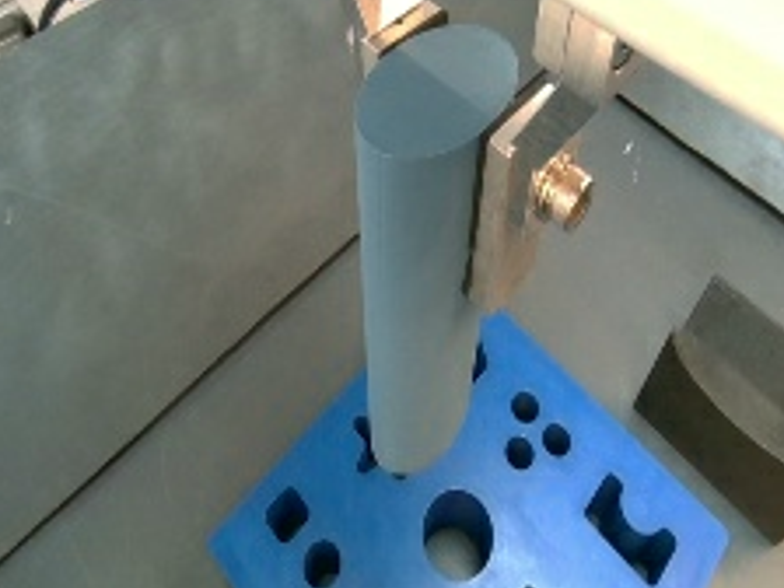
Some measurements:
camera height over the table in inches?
14.8 inches

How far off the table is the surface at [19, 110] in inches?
5.4 inches

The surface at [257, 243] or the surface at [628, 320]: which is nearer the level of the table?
the surface at [628, 320]

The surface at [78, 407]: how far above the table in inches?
1.3 inches

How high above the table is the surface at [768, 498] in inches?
1.1 inches

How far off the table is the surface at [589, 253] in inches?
0.0 inches

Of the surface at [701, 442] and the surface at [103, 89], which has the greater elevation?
the surface at [103, 89]

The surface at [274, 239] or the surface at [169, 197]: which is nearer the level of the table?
the surface at [274, 239]

